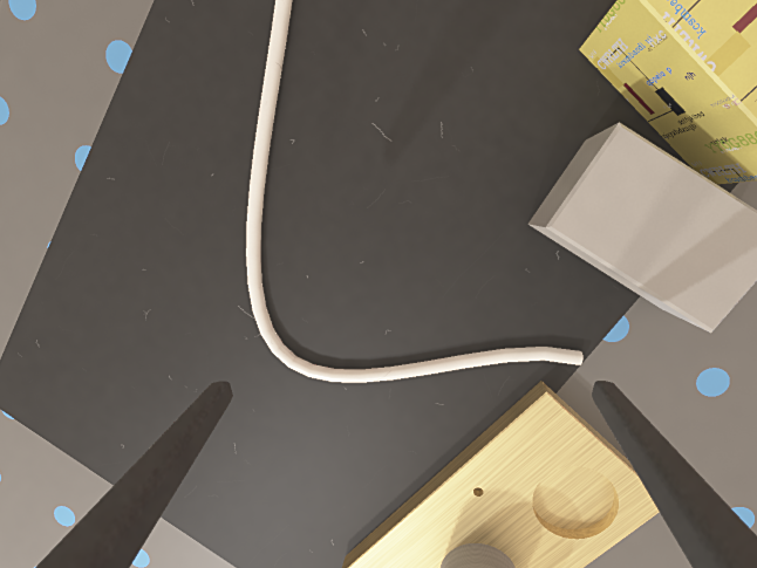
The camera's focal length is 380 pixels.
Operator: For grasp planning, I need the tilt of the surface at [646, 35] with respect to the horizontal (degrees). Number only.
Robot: 90
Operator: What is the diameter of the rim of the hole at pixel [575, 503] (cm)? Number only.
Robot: 4
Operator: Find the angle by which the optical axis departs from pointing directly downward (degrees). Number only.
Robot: 16
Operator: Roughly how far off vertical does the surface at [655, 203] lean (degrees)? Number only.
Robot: 90
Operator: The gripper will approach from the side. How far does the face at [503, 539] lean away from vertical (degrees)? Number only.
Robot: 90
